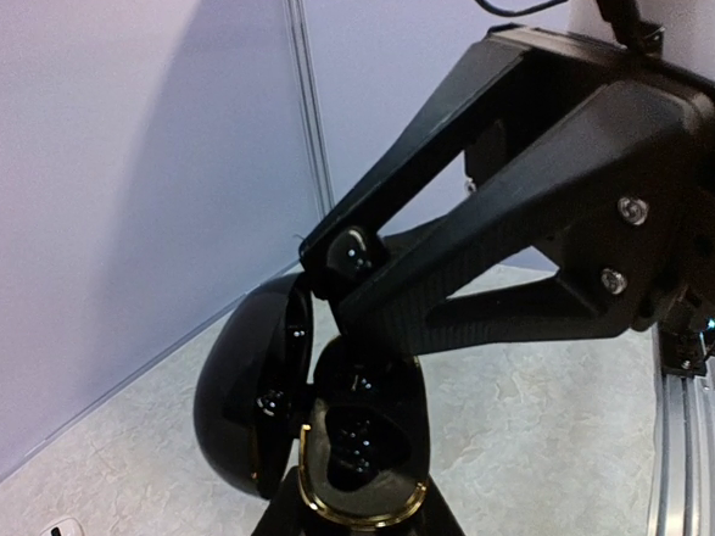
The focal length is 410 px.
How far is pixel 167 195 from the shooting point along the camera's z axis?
0.648m

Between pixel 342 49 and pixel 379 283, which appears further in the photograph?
pixel 342 49

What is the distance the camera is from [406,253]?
78 millimetres

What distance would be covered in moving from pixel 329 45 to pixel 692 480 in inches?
38.47

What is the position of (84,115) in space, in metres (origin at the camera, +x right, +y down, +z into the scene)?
(-0.402, -0.226, 0.494)

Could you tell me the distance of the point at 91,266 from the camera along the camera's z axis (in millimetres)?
543

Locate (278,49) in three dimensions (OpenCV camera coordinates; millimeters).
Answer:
(-172, -476, 808)

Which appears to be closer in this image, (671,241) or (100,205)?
(671,241)

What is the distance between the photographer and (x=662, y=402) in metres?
0.395

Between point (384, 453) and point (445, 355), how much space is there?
1.666ft

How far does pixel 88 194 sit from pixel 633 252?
2.135 feet

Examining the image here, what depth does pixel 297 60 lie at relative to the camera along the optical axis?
85.9 cm

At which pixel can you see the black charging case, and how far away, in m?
(359,472), 0.069 m

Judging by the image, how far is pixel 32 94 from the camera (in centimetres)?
41.6

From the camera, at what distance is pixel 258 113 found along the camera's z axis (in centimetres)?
79.8

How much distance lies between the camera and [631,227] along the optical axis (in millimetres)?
77

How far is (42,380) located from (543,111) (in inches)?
26.60

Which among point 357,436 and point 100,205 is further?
point 100,205

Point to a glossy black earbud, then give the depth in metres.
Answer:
[356, 250], 0.087 metres
